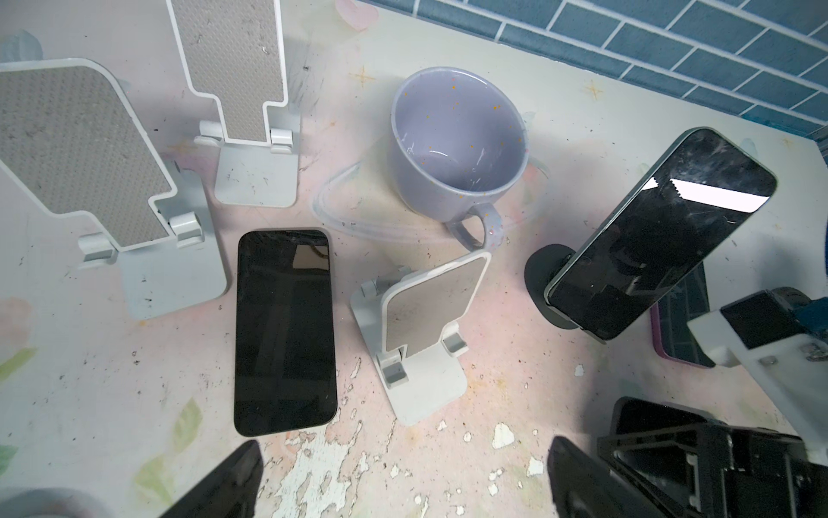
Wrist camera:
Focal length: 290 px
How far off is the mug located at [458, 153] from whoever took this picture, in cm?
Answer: 29.9 centimeters.
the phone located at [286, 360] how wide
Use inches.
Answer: 2.9 inches.
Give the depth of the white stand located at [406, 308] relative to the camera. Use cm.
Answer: 15.1 centimeters.
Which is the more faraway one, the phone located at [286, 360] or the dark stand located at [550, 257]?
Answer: The dark stand.
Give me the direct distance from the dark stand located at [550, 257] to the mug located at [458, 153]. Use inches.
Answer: 5.5 inches.
